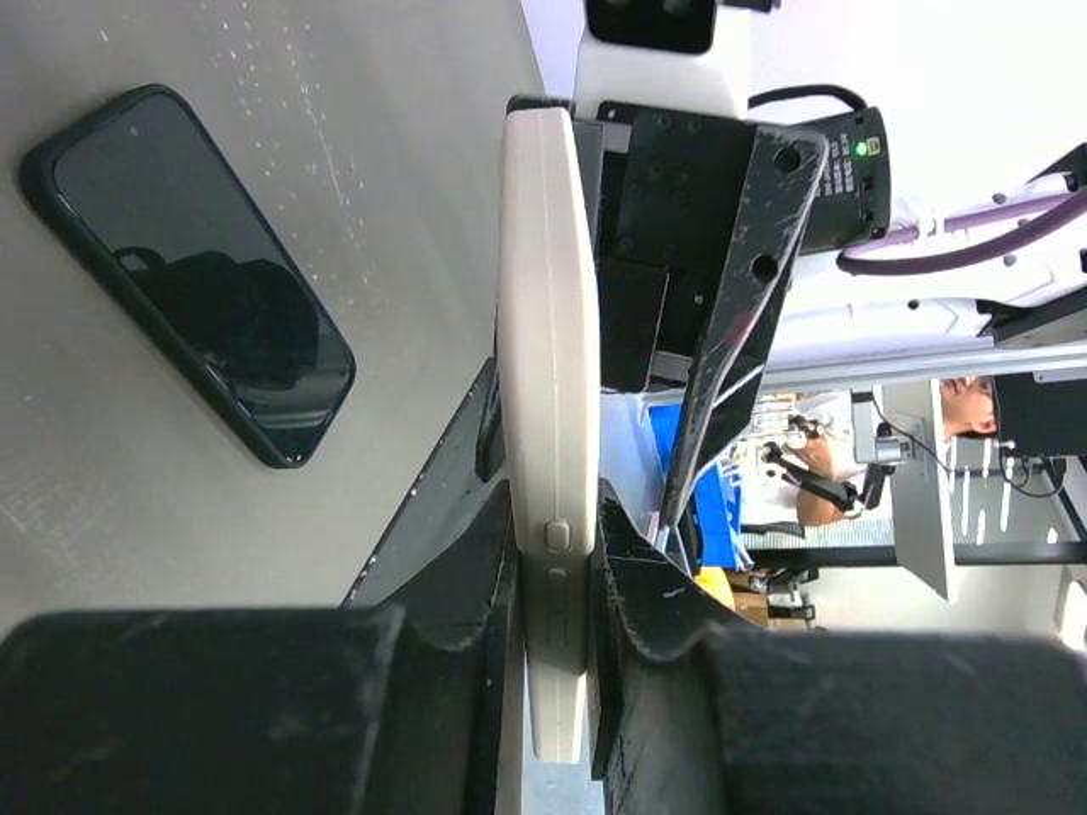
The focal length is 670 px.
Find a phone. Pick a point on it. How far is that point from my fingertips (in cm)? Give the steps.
Where the fingertips would meet: pixel (556, 494), depth ≈ 14.9 cm
Phone: pixel (133, 187), depth ≈ 22.9 cm
Forward = object depth - fingertip depth = 22.9 - 14.9 = 8.0 cm
Right of the fingertips ≈ -14.7 cm
Down from the fingertips ≈ -9.6 cm
Straight-line distance = √(forward² + right² + down²) = √(8.0² + (-14.7)² + (-9.6)²) = 19.3 cm
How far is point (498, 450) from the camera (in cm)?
18.9
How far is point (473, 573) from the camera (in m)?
0.09
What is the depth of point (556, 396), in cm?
7.9
